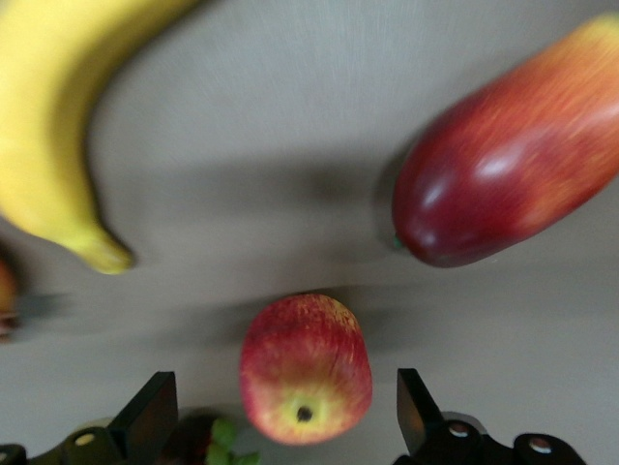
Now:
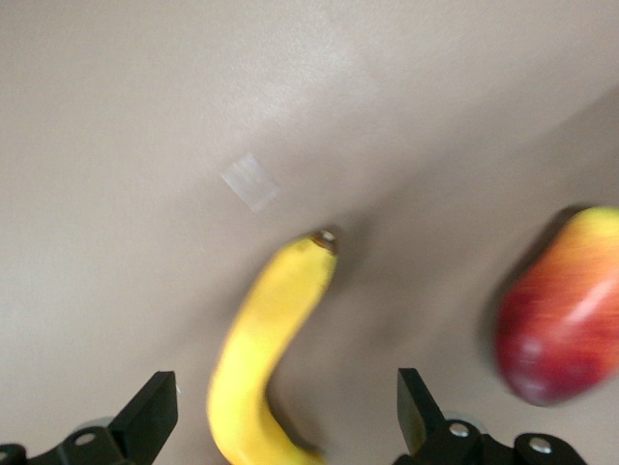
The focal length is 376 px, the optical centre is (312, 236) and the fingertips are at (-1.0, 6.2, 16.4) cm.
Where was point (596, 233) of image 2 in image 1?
[589, 41]
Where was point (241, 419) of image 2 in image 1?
[6, 109]
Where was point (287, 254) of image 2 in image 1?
out of view
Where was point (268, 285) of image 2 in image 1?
out of view
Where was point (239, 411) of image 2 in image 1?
[7, 95]
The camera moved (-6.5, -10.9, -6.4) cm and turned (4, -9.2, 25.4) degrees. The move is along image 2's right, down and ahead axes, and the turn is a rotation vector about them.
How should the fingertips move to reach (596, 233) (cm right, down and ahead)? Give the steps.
In image 1: (589, 41)
Lens distortion: small
Without the rotation = (589, 41) rotated by (-4, 9.2, -25.4) degrees = (556, -67)
Disparity in y = -67 - 233 = -300 px
Pixels from centre = -67 - 236 = -303 px
Depth = (focal length × move down - pixels from centre × move ahead) / disparity = (376 × (-10.9) - (-303) × (-6.4)) / (-300) = (-4098.4 - 1939.2) / (-300) = -6037.6 / (-300) = 20.1 cm
Right of the camera ≈ 15.4 cm
Down from the camera ≈ -0.1 cm
Offset = (right, down, depth) - fingertips = (15.4, -0.1, 20.1) - (-1.0, 6.2, 16.4) = (16.4, -6.3, 3.7) cm
Would closing now pinch that exact spot? no
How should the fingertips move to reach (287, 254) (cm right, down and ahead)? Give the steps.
In image 1: out of view, so can't triangulate
Estimated depth ≈ 22.5 cm
Right of the camera = (x - centre x) × depth / focal length = (287 - 312) × 22.5 / 376 = -1.5 cm
Down from the camera = (y - centre y) × depth / focal length = (254 - 236) × 22.5 / 376 = 1.1 cm
Offset = (right, down, depth) - fingertips = (-1.5, 1.1, 22.5) - (-1.0, 6.2, 16.4) = (-0.5, -5.1, 6.1) cm
Would closing now pinch that exact spot? no
